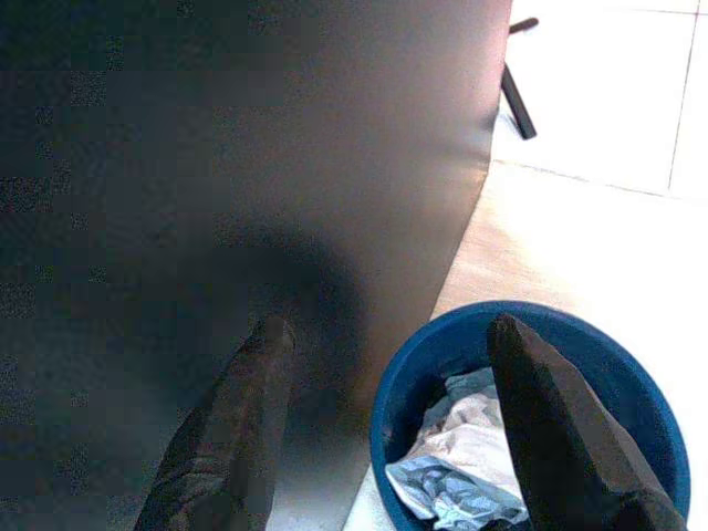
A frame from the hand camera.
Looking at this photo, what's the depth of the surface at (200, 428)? 7.0 cm
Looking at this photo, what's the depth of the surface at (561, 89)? 87.3 cm
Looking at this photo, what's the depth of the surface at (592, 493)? 6.3 cm
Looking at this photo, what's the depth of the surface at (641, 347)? 64.2 cm
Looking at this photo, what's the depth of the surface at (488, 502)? 41.4 cm
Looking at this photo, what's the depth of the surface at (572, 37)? 93.2 cm
